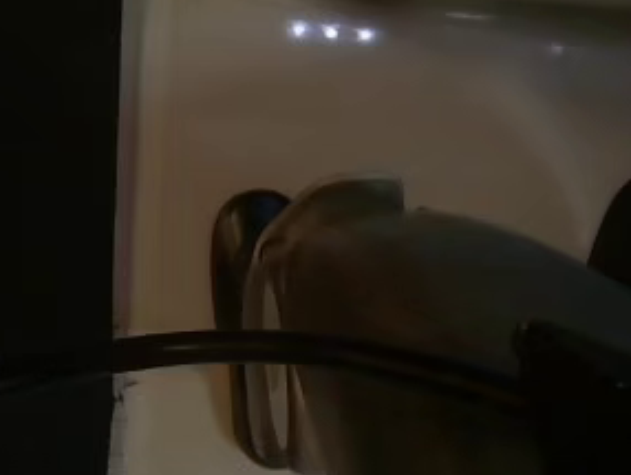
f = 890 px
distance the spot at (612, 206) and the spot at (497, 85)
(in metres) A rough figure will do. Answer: 0.12
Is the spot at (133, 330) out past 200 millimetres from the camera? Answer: yep
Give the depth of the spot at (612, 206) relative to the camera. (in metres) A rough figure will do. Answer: 0.64
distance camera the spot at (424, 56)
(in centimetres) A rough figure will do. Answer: 59
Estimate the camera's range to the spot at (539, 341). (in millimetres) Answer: 112
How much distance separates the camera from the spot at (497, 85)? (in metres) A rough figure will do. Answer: 0.61
